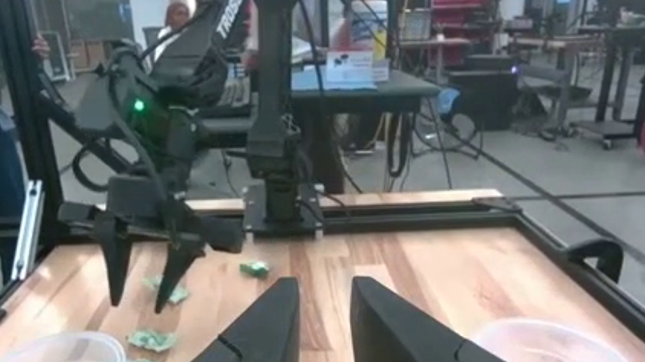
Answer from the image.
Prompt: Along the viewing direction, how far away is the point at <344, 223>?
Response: 0.810 metres

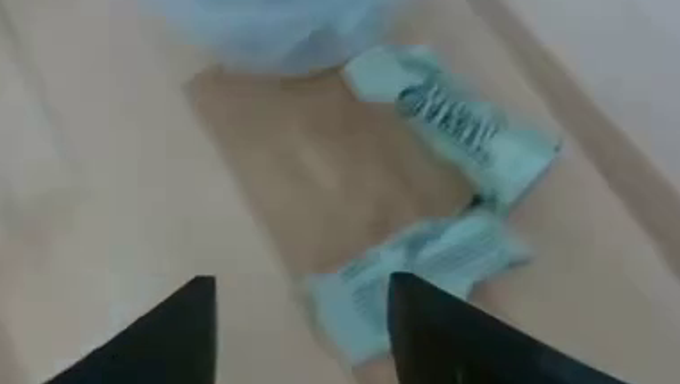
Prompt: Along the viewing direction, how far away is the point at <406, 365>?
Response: 0.097 metres

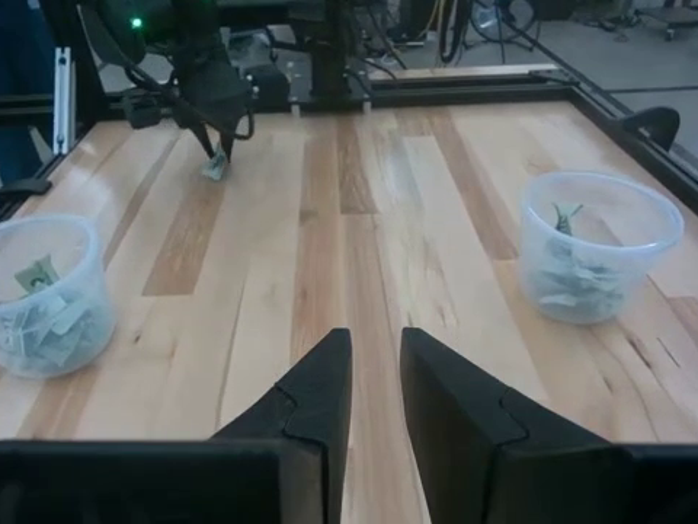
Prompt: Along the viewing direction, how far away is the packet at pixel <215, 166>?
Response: 0.573 metres

